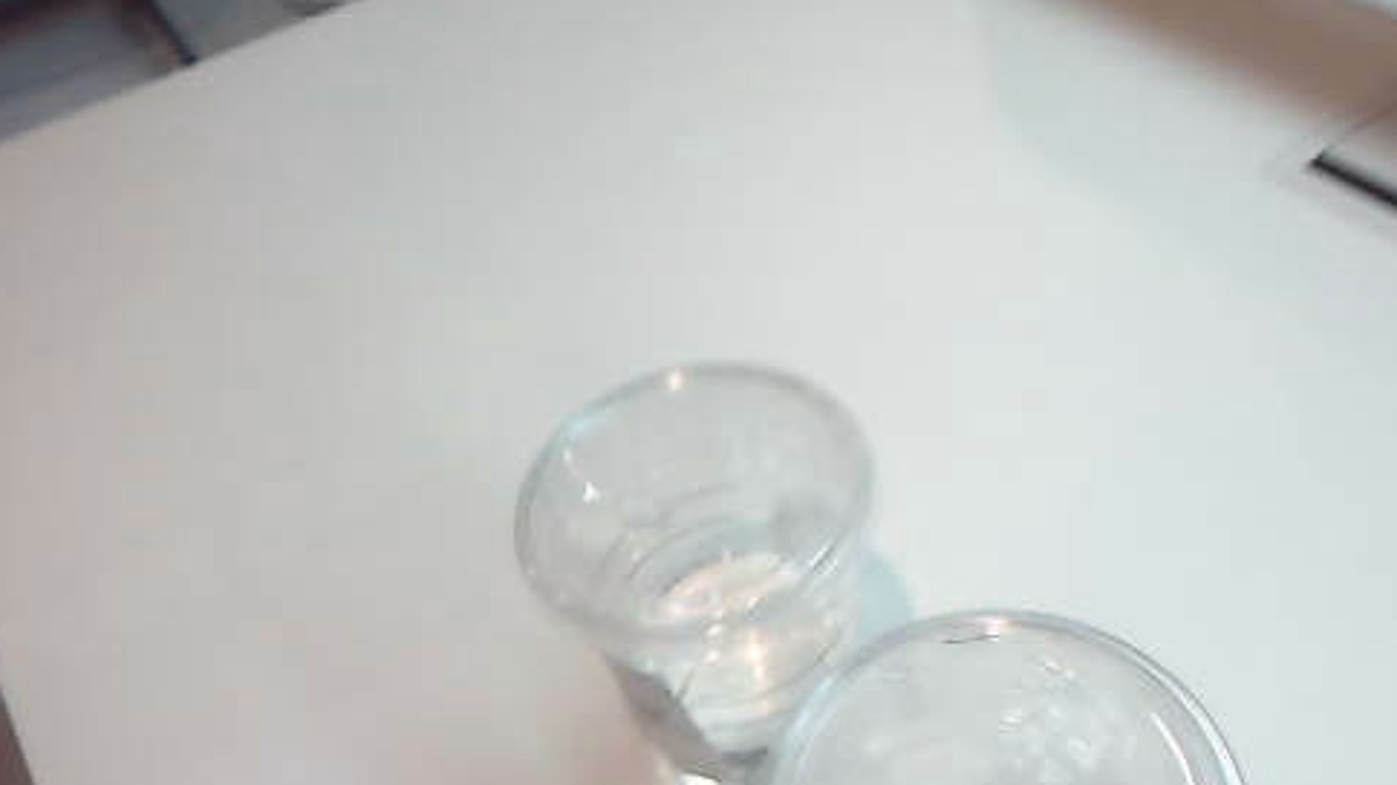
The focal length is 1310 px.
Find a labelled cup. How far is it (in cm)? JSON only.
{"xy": [691, 518], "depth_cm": 34.5}
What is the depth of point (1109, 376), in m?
0.537
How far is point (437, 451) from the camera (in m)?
0.543
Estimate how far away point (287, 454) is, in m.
0.550
